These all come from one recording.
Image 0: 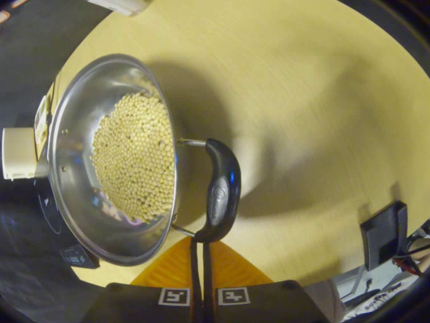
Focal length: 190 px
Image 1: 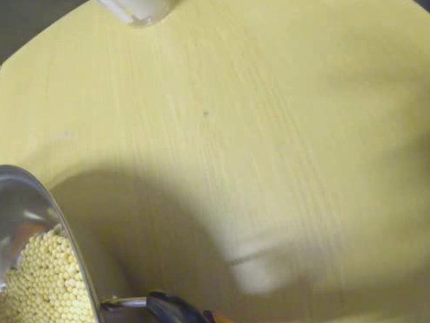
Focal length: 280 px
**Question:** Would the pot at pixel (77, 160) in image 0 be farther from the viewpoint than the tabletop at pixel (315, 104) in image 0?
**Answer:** yes

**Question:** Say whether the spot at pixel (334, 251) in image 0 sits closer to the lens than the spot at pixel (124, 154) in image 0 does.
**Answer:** yes

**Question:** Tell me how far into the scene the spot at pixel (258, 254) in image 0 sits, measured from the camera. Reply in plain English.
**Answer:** The spot at pixel (258, 254) in image 0 sits about 18.4 cm away.

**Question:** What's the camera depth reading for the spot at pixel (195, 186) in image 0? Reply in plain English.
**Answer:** Looks like 20.9 cm.

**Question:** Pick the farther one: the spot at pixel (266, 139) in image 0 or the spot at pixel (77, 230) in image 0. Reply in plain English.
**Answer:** The farther one is the spot at pixel (77, 230) in image 0.

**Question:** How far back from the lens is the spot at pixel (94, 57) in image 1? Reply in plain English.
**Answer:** It's 29.8 cm away.

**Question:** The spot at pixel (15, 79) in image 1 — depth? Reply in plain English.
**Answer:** Roughly 37.4 cm.

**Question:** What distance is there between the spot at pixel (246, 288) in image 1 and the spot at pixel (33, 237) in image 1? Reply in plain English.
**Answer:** Straight line: 18.6 cm.

